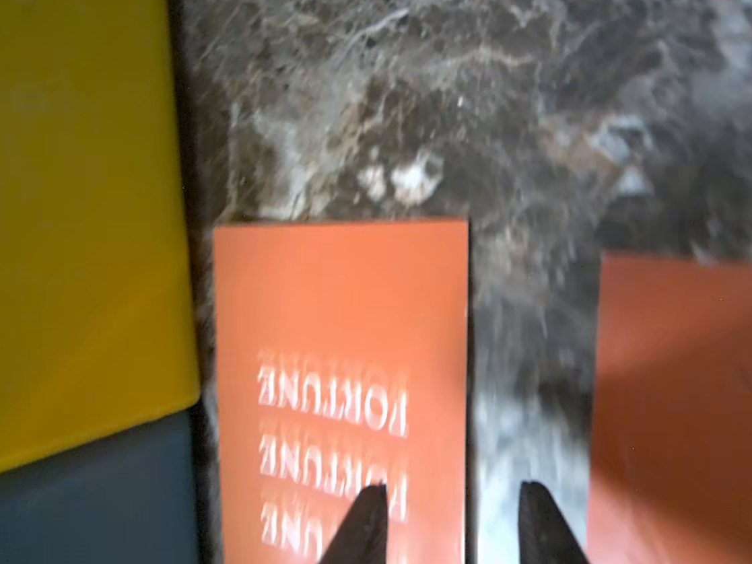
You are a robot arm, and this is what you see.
Horizontally, the orange postcard at <341, 301> is offset from the gripper to the left.
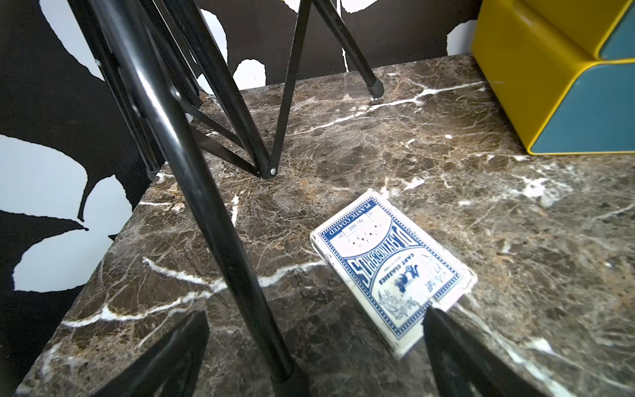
Horizontally, the blue-and-white playing-card box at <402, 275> is offset from the gripper to the right.
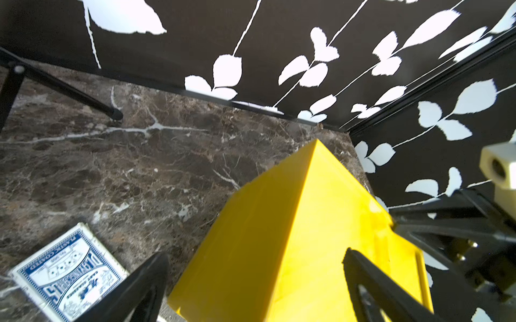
Horizontally, the blue-and-white playing-card box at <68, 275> is offset from the gripper to the left.
